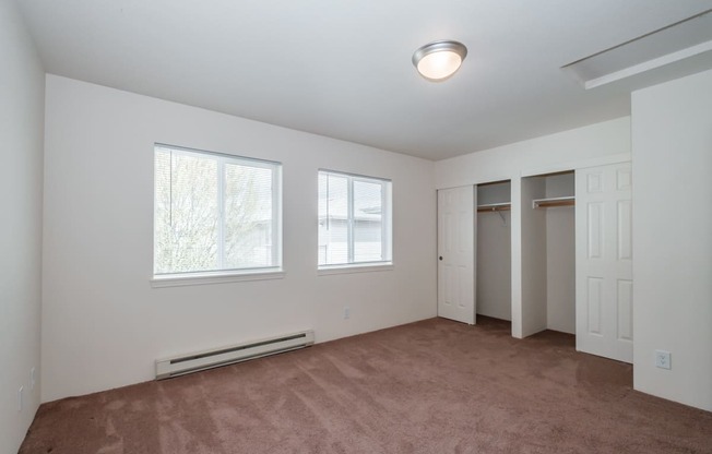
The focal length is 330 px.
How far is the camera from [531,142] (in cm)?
410

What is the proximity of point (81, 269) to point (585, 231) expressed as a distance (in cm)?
490

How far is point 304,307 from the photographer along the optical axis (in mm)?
3789

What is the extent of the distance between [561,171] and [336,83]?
2936mm

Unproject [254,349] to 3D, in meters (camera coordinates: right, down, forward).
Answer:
(-1.03, 1.25, 3.33)

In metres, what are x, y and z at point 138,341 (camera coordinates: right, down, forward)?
(-1.87, 0.98, 2.80)

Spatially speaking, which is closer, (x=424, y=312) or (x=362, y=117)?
(x=362, y=117)

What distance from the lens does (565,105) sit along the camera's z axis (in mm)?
3033

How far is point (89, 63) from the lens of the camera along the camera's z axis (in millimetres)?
2355

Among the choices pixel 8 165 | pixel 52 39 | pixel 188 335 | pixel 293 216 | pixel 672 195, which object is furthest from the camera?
pixel 293 216

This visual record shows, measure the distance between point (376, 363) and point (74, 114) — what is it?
11.1 ft

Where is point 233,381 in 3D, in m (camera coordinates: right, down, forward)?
(-1.07, 1.35, 2.86)

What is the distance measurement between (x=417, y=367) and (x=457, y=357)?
1.74ft

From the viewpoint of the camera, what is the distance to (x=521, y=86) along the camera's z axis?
266 centimetres

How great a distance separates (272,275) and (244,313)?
1.57 feet

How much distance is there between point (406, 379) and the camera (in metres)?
2.94

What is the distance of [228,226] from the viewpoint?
338cm

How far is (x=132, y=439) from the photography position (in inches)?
81.4

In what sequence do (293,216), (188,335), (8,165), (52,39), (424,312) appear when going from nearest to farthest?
(8,165) → (52,39) → (188,335) → (293,216) → (424,312)

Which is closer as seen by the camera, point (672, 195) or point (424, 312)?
point (672, 195)

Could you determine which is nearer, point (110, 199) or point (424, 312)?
point (110, 199)

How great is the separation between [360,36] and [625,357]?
3.94m

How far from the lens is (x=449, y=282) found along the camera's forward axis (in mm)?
5062
